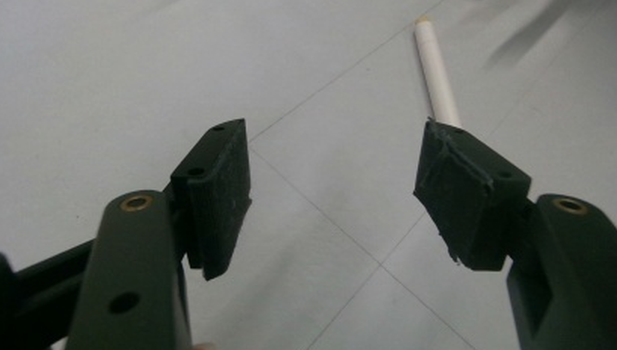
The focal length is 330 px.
Need depth of the slim white stick at column 436, row 70 from the camera. Measure in inches. Roughly is fine. Reply in plain English. Answer: I'd estimate 8 in.
which is nearer, the spot at pixel column 107, row 230 or the spot at pixel column 168, row 153
Reply in plain English. Answer: The spot at pixel column 107, row 230 sits closer.
dist the spot at pixel column 471, row 165 to the slim white stick at column 436, row 70? Measure in inches. Roughly is fine. Reply in plain English. Answer: ~6 in
Determine the distance from the spot at pixel column 42, row 14 to the spot at pixel column 107, row 230. Measure in inches. Roughly is fine. Reply in plain English. Answer: I get 9 in.
Using depth, how far is the spot at pixel column 156, row 246 from the spot at pixel column 168, row 153? Measure in inches. Roughly is fine. Reply in plain English. Answer: It's about 5 in.
